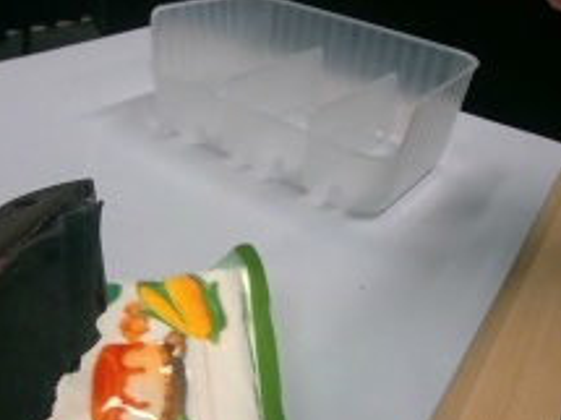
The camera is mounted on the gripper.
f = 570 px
1. Any idea how far the packet at x=170, y=392 is from the point at x=105, y=236 (cm)? Return JSON.
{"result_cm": 16}
2. distance from camera to the packet at x=170, y=392 (cm)? Return JSON.
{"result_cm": 21}
3. From where this photo was taken, how far away is the point at x=84, y=126 (cm)? Return JSON.
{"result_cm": 47}
4. How far do you reckon the point at x=277, y=90 is from the point at x=84, y=126 (cm)? Return JSON.
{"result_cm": 16}
5. Please tell me the depth of the point at x=142, y=251 as seen from the camera. Use cm. Return JSON.
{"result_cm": 34}
6. how much farther is the point at x=105, y=236 compared to the point at x=515, y=418
Use cm. Return JSON.
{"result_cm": 7}
